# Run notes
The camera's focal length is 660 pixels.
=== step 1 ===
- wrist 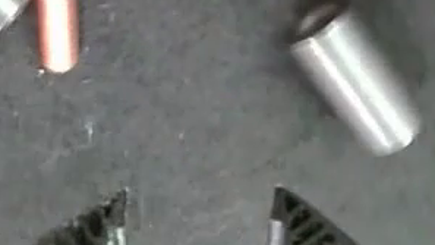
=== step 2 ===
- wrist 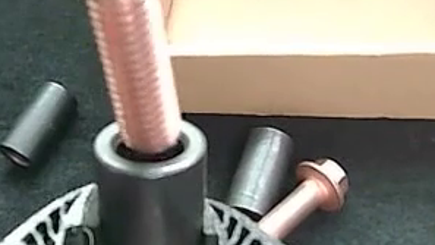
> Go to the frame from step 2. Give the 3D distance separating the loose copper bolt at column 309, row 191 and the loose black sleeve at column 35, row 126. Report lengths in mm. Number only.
122
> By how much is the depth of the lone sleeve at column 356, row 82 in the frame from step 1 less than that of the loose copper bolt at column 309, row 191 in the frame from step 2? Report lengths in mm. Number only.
75
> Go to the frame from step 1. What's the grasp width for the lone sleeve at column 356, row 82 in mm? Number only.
19
